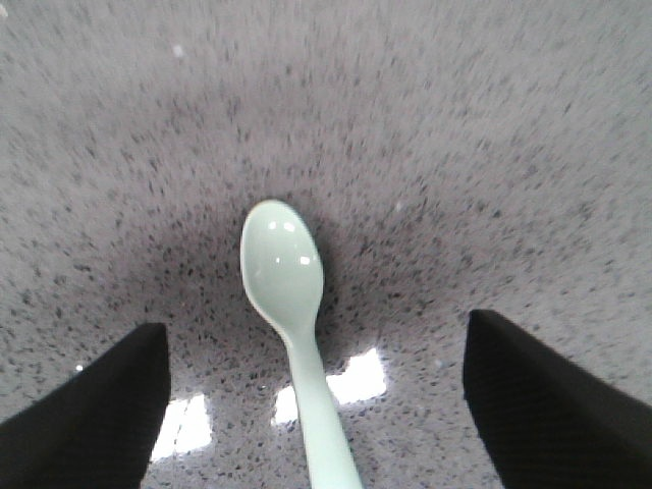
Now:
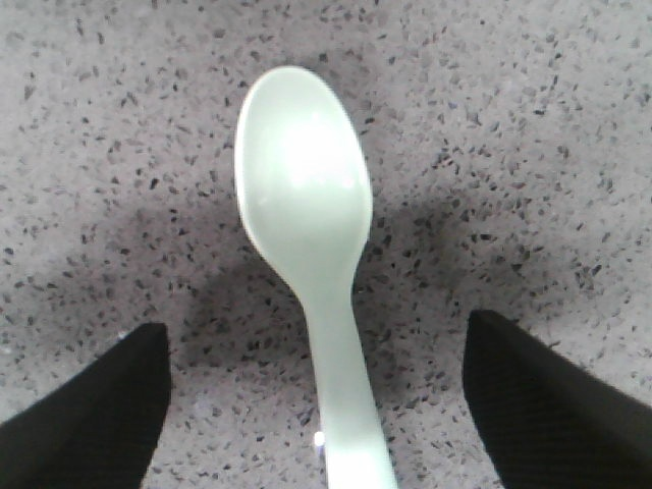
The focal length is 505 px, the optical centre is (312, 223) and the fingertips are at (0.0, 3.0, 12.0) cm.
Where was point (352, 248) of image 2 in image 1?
[313, 303]
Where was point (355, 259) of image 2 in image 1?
[315, 311]
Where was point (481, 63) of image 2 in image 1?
[381, 193]
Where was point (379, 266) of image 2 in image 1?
[331, 317]
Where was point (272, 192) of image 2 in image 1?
[263, 268]
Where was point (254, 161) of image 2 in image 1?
[252, 251]
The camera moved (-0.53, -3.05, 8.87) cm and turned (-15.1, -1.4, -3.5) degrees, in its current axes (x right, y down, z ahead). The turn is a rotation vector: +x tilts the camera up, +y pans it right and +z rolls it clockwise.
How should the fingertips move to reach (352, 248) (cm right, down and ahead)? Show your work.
Same point in image 1: (313, 303)
Lens distortion: small
Corrected for the turn = (313, 303) rotated by (15.1, 1.4, 3.5) degrees = (325, 169)
Disparity in y = 169 - 248 = -79 px
Pixels from centre = 169 - 223 = -54 px
Depth = (focal length × move down - pixels from centre × move ahead) / disparity = (505 × (-3.05) - (-54) × 8.87) / (-79) = (-1540.25 - (-478.98)) / (-79) = -1061.27 / (-79) = 13.4 cm
Right of the camera = (x - centre x) × depth / focal length = (352 - 312) × 13.4 / 505 = 1.1 cm
Down from the camera = (y - centre y) × depth / focal length = (248 - 223) × 13.4 / 505 = 0.7 cm
From the fingertips = (right, down, depth) - fingertips = (1.1, 0.7, 13.4) - (0.0, 3.0, 12.0) = (1.1, -2.3, 1.4) cm
Between the fingers? no
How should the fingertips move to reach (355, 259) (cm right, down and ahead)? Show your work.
Same point in image 1: (315, 311)
Lens distortion: small
Corrected for the turn = (315, 311) rotated by (15.1, 1.4, 3.5) degrees = (326, 177)
Disparity in y = 177 - 259 = -82 px
Pixels from centre = 177 - 223 = -46 px
Depth = (focal length × move down - pixels from centre × move ahead) / disparity = (505 × (-3.05) - (-46) × 8.87) / (-82) = (-1540.25 - (-408.02)) / (-82) = -1132.23 / (-82) = 13.8 cm
Right of the camera = (x - centre x) × depth / focal length = (355 - 312) × 13.8 / 505 = 1.2 cm
Down from the camera = (y - centre y) × depth / focal length = (259 - 223) × 13.8 / 505 = 1.0 cm
From the fingertips = (right, down, depth) - fingertips = (1.2, 1.0, 13.8) - (0.0, 3.0, 12.0) = (1.2, -2.0, 1.8) cm
Between the fingers? no
